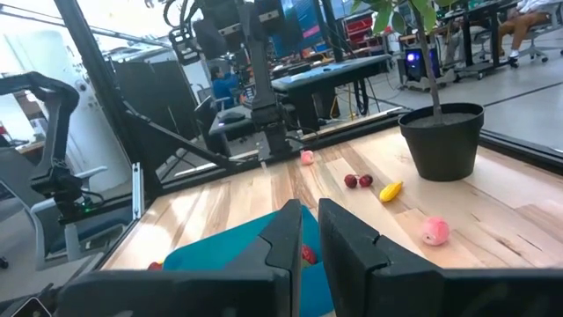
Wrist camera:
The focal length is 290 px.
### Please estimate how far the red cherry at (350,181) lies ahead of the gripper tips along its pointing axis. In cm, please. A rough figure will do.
~37 cm.

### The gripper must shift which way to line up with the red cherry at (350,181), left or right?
Right.

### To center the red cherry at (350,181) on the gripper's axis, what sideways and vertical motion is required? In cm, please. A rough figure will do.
Right by 11 cm and down by 16 cm.

